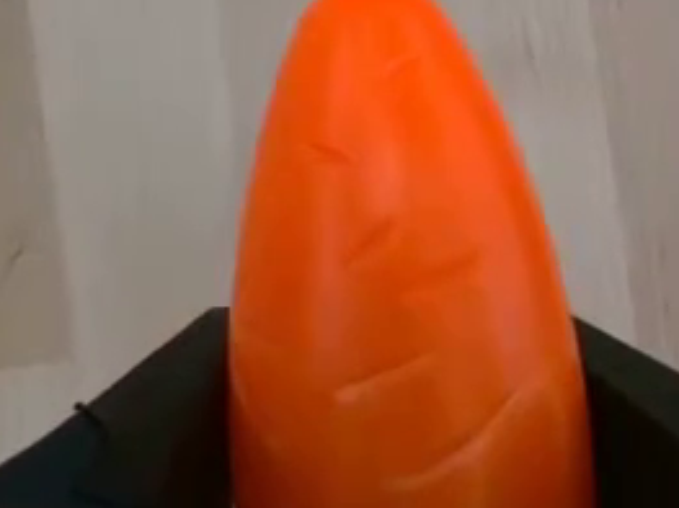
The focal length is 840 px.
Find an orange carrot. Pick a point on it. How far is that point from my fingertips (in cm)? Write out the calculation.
Where the fingertips would meet: at (380, 336), depth ≈ 10.9 cm
Orange carrot: at (409, 321), depth ≈ 8.2 cm
Forward = object depth - fingertip depth = 8.2 - 10.9 = -2.7 cm
Right of the fingertips ≈ 0.0 cm
Down from the fingertips ≈ -0.6 cm
Straight-line distance = sqrt(forward^2 + right^2 + down^2) = sqrt((-2.7)^2 + 0.0^2 + (-0.6)^2) = 2.8 cm
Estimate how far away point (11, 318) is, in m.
0.217
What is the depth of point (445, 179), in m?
0.085
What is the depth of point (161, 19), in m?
0.220
